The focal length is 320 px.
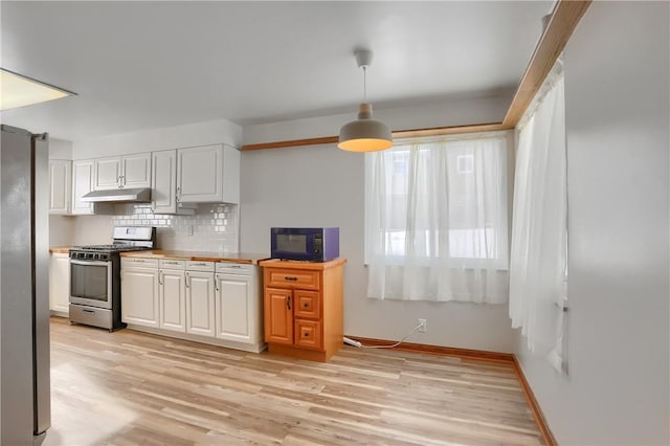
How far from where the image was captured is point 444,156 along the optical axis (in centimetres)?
305

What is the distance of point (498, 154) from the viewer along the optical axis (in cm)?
293

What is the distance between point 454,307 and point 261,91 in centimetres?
269

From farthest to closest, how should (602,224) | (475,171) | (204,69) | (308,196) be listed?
(308,196) > (475,171) > (204,69) > (602,224)

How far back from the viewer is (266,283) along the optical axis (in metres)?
3.12

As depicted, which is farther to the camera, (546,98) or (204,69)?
(204,69)

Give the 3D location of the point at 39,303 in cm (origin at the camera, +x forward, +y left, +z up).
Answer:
(167, 153, -41)

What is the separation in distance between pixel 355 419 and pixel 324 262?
1.31 meters

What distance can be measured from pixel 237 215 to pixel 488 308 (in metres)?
2.89

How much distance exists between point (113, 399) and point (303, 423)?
1.43 metres

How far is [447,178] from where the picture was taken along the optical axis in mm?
3045

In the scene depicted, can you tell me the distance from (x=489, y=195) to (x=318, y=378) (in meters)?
2.20

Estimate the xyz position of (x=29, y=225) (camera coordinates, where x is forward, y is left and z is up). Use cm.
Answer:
(162, 154, -1)

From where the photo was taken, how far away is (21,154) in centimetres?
158

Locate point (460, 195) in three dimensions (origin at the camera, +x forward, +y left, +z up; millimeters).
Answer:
(3023, -1174, 260)

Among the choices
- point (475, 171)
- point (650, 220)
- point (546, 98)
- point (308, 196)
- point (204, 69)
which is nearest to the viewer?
point (650, 220)

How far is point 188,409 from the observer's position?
219cm

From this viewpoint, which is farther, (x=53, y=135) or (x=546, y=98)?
(x=53, y=135)

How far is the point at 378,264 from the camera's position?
3275 mm

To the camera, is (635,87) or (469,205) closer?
(635,87)

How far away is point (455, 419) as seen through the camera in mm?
2076

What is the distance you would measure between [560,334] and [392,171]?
2019 millimetres

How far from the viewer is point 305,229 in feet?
10.1
